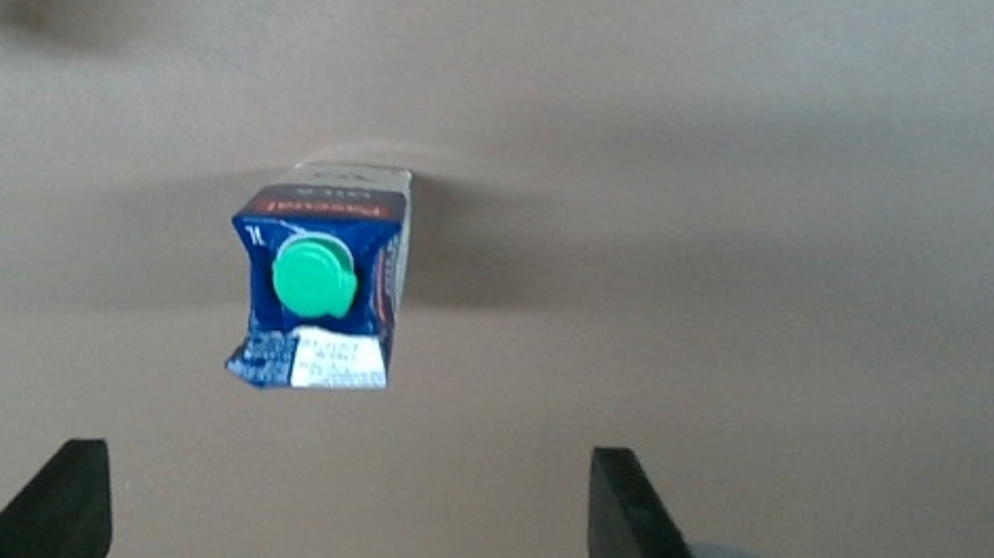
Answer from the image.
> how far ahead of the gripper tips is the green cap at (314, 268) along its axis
6.6 in
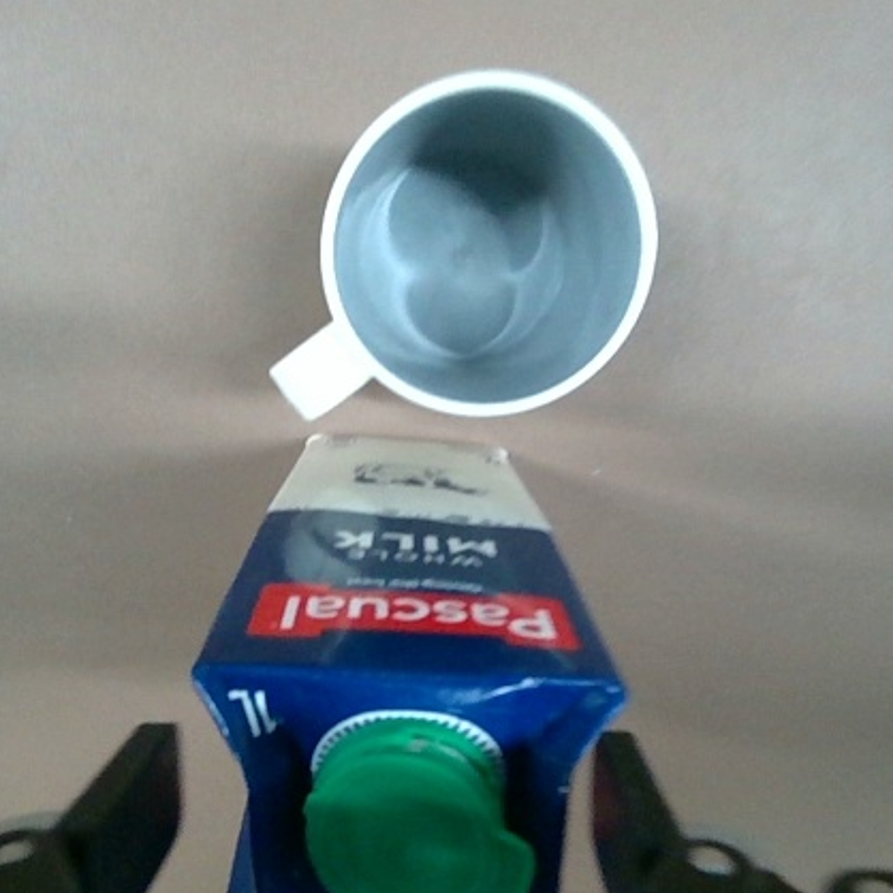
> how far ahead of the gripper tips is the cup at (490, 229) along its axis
5.4 in
